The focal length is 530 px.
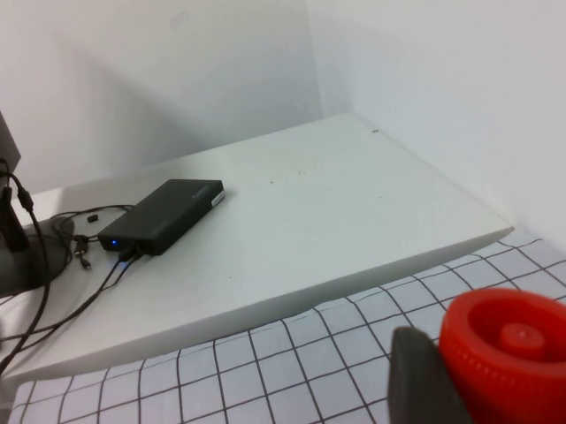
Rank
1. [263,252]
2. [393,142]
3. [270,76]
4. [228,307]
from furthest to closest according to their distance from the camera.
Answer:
[270,76], [393,142], [263,252], [228,307]

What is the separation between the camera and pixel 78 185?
115.9 cm

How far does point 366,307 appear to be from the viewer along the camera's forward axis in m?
0.565

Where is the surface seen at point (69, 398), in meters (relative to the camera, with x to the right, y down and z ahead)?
(-0.208, 0.182, 0.543)

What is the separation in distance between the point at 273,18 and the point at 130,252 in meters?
0.678

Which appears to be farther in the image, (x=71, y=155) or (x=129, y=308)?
(x=71, y=155)

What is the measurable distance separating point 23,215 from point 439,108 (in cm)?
76.1

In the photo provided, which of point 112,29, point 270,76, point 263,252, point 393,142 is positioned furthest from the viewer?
point 270,76

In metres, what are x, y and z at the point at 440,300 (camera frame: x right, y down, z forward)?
(0.169, 0.085, 0.551)

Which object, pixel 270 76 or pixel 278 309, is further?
pixel 270 76

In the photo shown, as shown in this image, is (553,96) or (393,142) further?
(393,142)

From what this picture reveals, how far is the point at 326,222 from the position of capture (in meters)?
0.770

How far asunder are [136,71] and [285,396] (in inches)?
35.89

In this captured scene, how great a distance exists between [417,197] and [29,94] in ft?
2.833

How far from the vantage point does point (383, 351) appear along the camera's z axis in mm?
506

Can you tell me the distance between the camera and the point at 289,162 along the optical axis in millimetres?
1006

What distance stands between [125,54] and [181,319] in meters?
0.739

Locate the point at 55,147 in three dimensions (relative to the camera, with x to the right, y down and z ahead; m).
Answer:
(-0.503, -0.163, 1.226)

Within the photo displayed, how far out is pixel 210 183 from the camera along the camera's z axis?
92.2cm

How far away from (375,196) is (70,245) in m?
0.503

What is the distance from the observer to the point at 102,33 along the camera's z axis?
1.131 metres

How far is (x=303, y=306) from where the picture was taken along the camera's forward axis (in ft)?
2.124

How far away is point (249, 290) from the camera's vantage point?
0.661m
